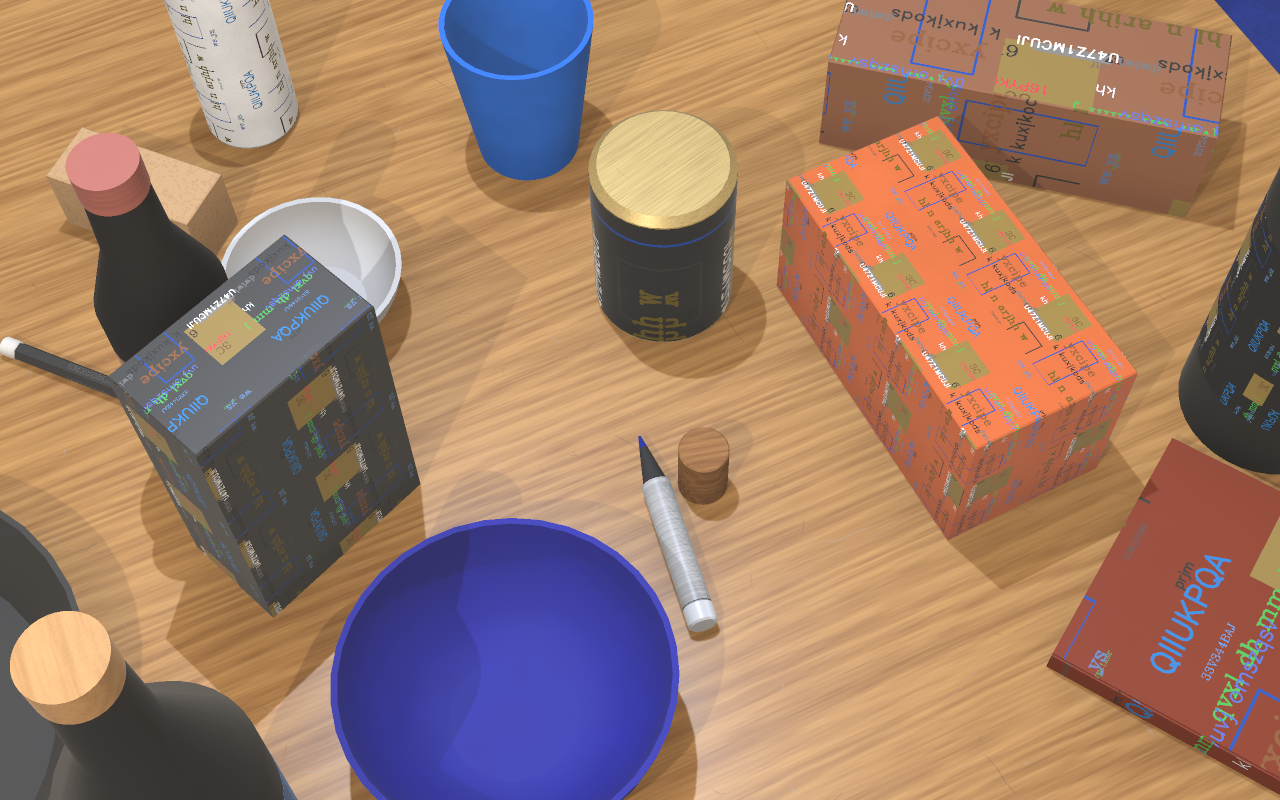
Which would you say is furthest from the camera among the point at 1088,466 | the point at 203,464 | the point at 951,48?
the point at 951,48

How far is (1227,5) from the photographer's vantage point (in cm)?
200.1

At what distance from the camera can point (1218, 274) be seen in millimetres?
947

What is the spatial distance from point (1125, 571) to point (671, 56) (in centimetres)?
40.9

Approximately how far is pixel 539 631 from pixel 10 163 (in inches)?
17.01

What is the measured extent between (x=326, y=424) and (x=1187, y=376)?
439 millimetres

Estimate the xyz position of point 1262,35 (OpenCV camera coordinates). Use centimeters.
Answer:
(71.0, -41.6, 197.7)

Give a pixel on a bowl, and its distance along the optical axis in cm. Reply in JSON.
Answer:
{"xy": [505, 669], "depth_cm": 83.1}

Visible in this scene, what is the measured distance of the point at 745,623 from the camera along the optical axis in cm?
84.6

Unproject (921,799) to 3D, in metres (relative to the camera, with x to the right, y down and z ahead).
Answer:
(0.130, 0.184, 0.800)

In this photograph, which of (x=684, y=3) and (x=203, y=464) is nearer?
(x=203, y=464)

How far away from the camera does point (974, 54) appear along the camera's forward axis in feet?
3.08

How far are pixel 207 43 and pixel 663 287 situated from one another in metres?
0.28

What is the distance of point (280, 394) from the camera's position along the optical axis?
732 millimetres

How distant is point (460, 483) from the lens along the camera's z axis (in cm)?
88.8

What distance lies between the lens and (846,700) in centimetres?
82.5

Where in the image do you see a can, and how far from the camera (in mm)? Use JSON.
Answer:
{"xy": [663, 224], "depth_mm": 837}

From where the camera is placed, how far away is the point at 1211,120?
0.91 metres
